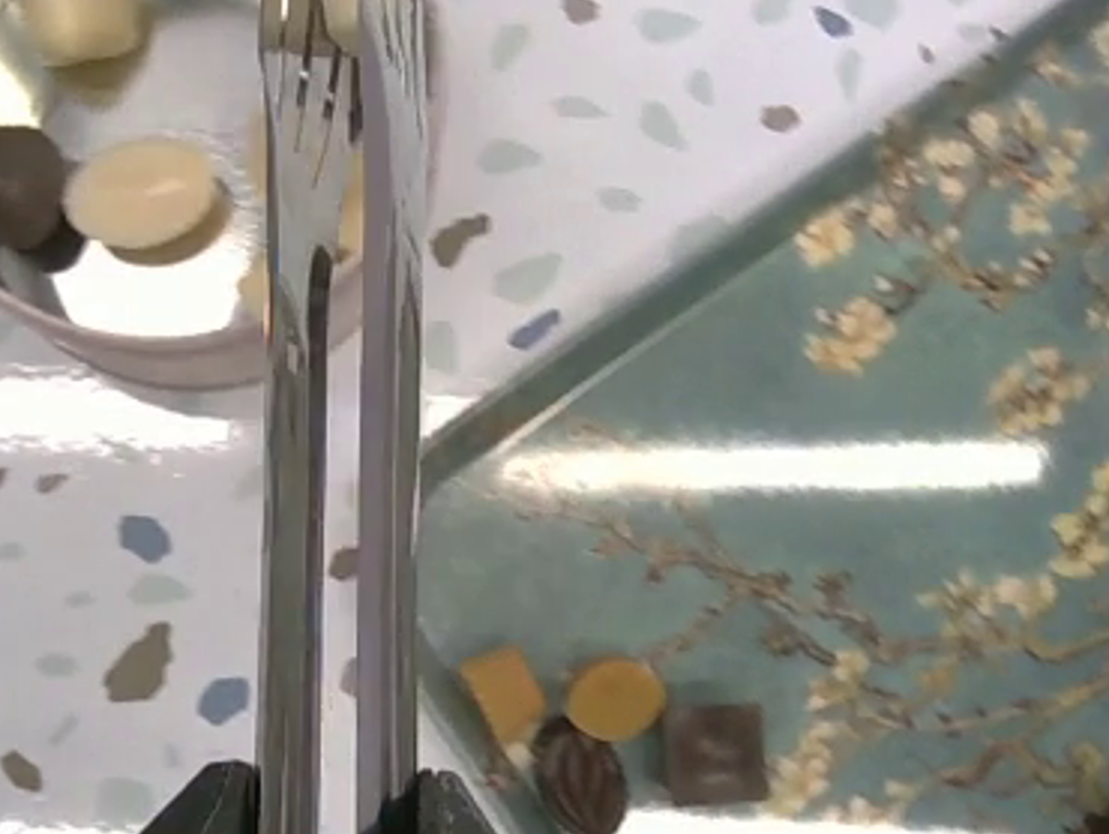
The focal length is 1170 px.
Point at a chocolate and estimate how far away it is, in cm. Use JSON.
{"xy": [714, 742], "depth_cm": 31.1}
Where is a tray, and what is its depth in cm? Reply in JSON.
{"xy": [954, 472], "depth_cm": 32.7}
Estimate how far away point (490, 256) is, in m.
0.332
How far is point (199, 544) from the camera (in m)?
0.333
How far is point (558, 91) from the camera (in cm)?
33.2
